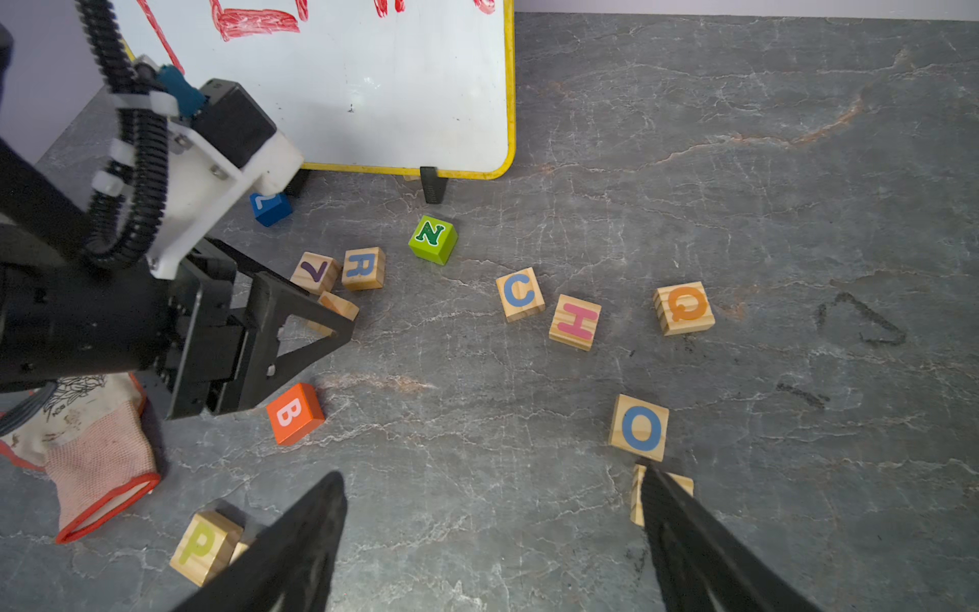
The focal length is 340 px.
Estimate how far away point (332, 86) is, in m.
0.270
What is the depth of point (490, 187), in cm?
31.2
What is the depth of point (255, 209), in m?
0.322
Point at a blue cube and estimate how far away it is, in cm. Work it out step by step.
Pixel: (270, 207)
Edge pixels: (253, 211), (289, 203)
Apparent size = √((289 - 253)² + (211 - 203)²) = 37 px
Actual size ≈ 3.4 cm
Depth = focal length × actual size / apparent size = 340 × 3.4 / 37 = 31.2 cm
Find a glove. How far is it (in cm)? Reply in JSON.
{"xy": [83, 440], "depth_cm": 26.2}
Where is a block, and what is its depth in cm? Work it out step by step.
Pixel: (681, 302)
Edge pixels: (680, 285), (687, 332)
Apparent size = √((687 - 680)² + (332 - 285)²) = 48 px
Actual size ≈ 3.1 cm
Depth = focal length × actual size / apparent size = 340 × 3.1 / 48 = 22.0 cm
